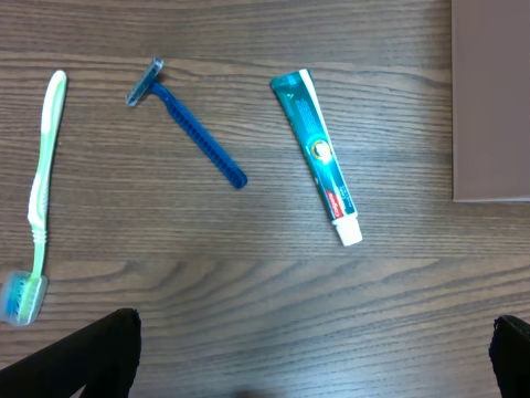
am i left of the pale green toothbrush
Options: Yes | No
No
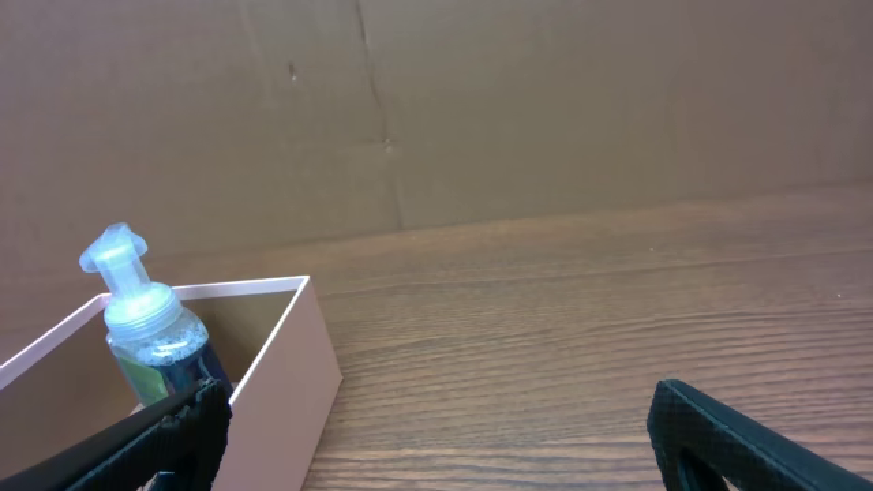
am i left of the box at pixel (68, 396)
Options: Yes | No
No
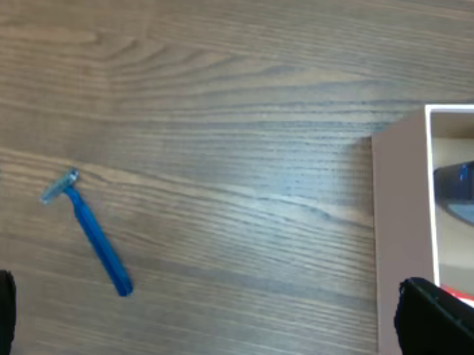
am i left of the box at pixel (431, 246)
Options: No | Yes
Yes
